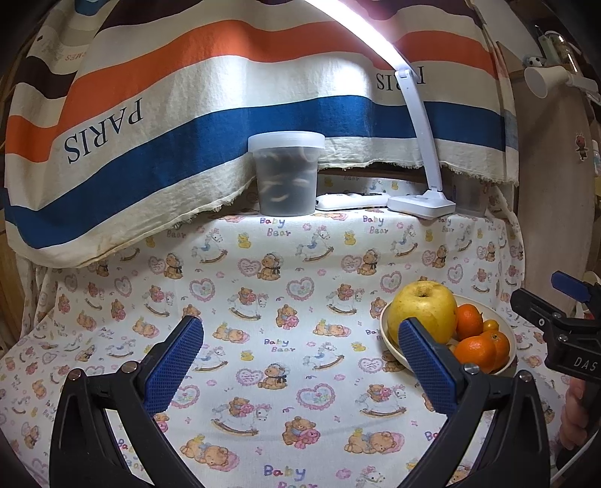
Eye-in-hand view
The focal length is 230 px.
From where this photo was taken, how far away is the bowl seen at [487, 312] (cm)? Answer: The camera is 25.0 centimeters from the bowl seen at [487, 312].
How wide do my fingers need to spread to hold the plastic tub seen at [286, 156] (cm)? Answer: Looks like 7.9 centimeters.
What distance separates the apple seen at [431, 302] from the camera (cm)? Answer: Looks like 20.4 centimeters.
